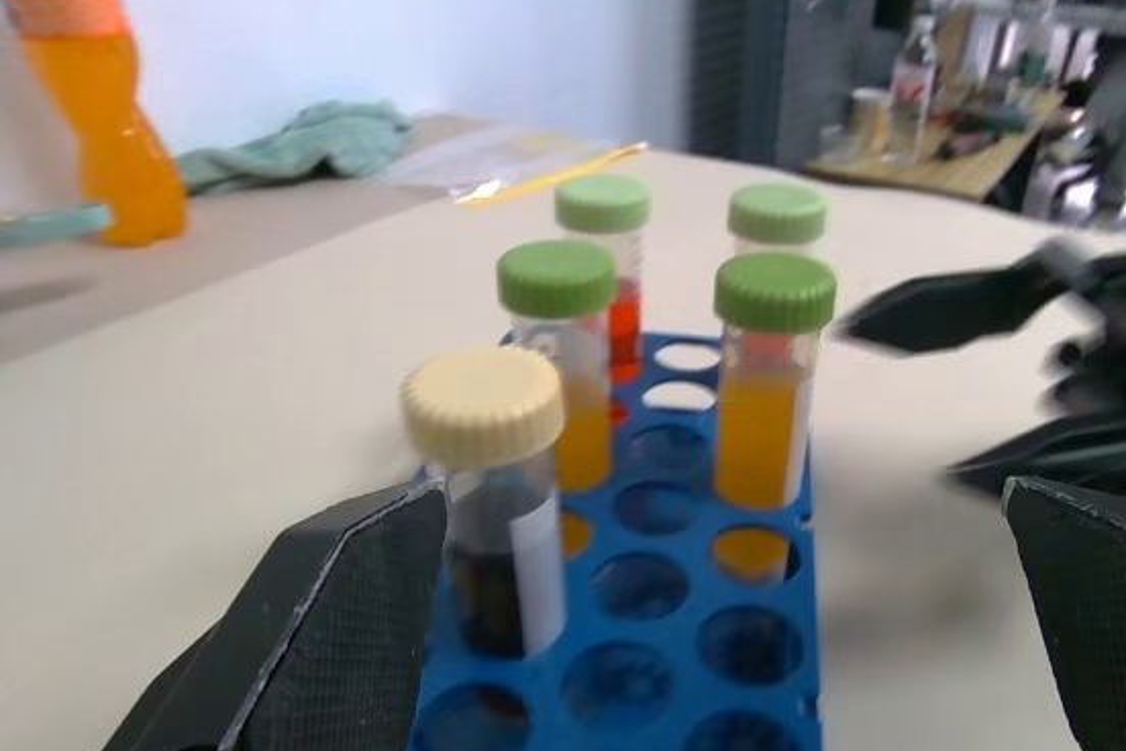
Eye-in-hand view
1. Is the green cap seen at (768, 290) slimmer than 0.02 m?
no
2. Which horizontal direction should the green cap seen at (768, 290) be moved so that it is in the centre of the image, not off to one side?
left
